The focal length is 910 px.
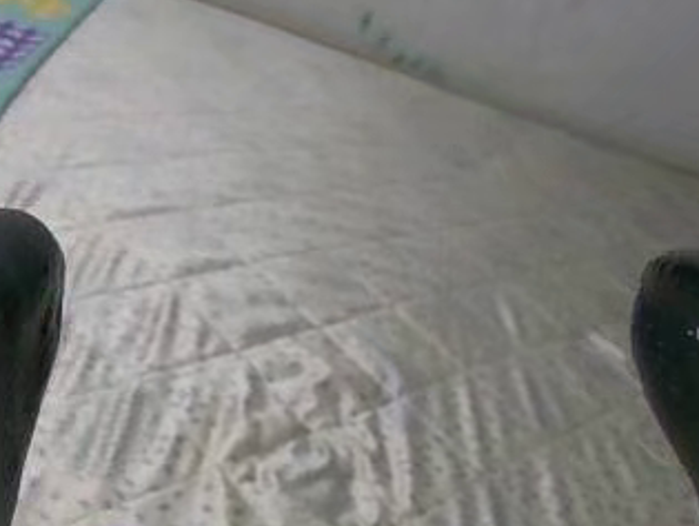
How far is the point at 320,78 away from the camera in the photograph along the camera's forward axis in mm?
1280

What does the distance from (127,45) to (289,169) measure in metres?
0.305

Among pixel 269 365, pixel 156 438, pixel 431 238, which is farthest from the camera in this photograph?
pixel 431 238

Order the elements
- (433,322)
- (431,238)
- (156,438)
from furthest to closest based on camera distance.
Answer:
(431,238), (433,322), (156,438)

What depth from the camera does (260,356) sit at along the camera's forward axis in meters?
0.708

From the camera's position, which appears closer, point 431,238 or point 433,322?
point 433,322

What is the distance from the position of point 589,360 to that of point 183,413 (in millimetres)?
439

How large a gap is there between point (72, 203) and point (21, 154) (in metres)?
0.084

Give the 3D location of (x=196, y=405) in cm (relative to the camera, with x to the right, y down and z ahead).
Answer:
(-10.7, 10.0, 63.6)

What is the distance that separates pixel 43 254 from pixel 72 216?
705mm

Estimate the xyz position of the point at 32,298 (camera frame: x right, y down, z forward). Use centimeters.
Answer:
(-3.1, 0.3, 8.7)

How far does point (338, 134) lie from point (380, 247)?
0.845ft

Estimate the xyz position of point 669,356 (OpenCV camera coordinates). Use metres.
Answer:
(0.033, 0.010, 0.097)

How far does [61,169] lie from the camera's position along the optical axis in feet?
2.704

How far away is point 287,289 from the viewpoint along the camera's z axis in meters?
0.798

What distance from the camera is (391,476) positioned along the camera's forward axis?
65.1 centimetres

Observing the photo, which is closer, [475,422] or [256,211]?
[475,422]

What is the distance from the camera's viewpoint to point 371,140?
1.158 meters

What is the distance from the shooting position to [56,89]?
950 millimetres

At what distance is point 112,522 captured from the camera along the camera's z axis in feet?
1.734

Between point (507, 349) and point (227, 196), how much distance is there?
30.8 centimetres

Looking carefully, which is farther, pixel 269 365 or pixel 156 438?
pixel 269 365

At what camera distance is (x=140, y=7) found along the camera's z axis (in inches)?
49.37
